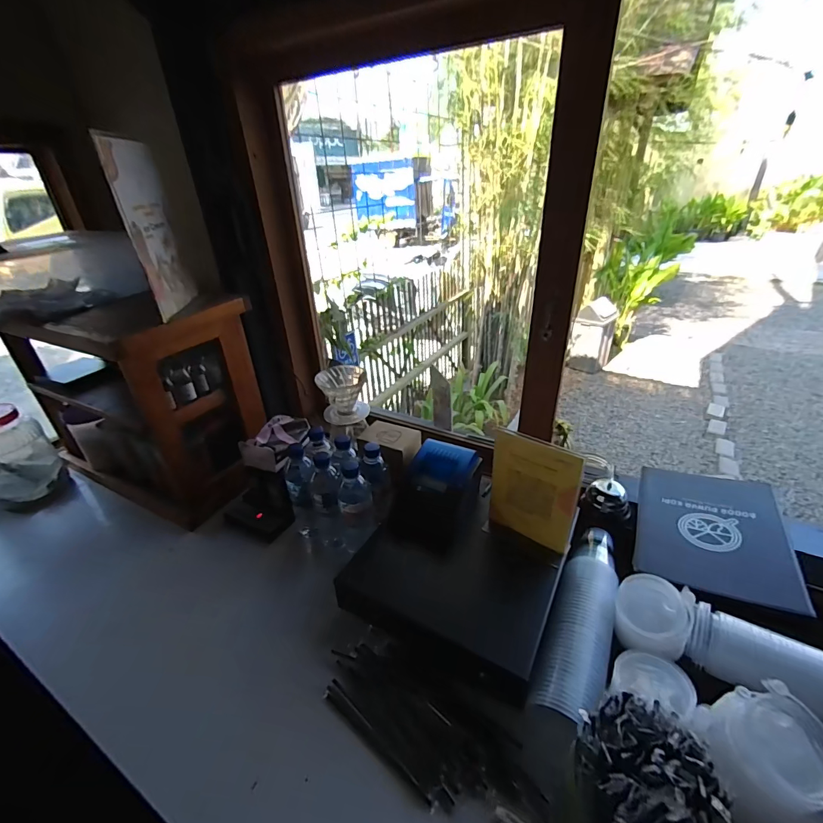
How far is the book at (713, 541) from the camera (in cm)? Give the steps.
Opposite edges: (634, 553), (805, 580)
Real span ≈ 32.6 cm
Span in the image = √((805 − 634)² + (580 − 553)²) = 173 px
Focal length ≈ 400 px
Depth = focal length × real span ÷ span in the image = 400 × 32.6 ÷ 173 = 75.4 cm
